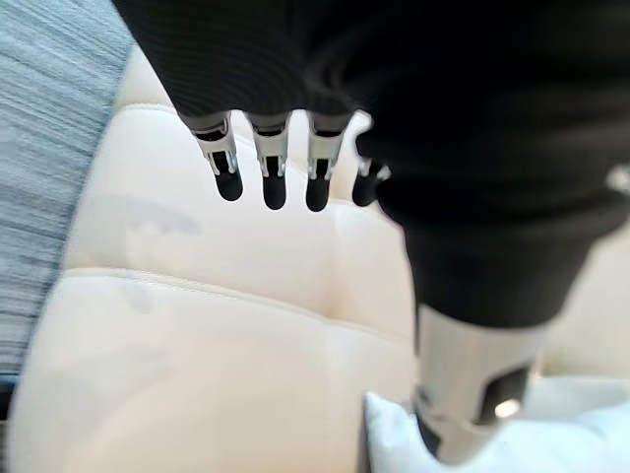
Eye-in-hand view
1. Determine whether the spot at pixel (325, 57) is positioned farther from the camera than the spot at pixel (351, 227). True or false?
False
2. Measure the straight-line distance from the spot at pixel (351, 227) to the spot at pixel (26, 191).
Roughly 538mm
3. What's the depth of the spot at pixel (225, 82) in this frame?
Roughly 77mm
